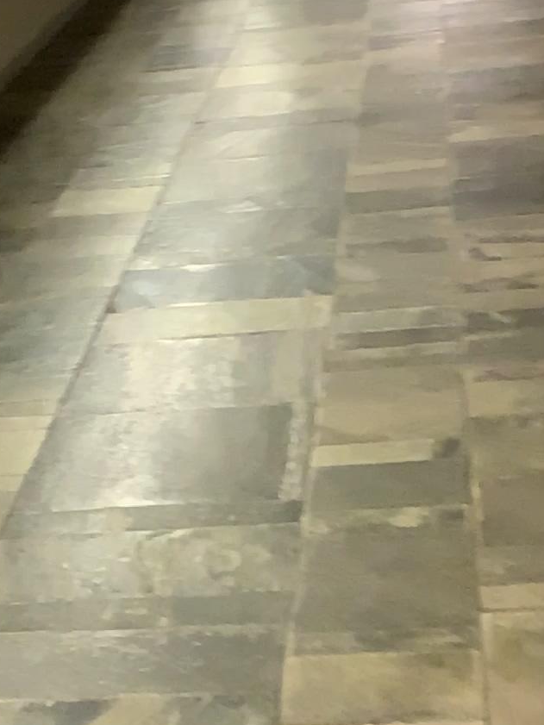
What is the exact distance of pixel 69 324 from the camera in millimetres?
3376

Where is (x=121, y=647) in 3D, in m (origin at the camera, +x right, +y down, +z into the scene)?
(-0.24, 0.46, 2.22)

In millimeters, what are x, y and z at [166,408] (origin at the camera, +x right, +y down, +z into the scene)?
(-225, 98, 2925)

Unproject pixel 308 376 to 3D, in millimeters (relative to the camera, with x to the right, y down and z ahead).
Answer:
(79, 29, 2970)

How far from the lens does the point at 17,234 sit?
400cm

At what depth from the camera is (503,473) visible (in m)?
2.54

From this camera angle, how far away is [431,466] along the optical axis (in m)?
2.59

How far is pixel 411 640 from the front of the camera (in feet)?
7.03

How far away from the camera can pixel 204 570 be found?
7.82 ft

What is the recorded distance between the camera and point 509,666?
2.06 m

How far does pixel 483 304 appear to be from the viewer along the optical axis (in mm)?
3172

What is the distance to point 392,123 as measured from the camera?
443cm
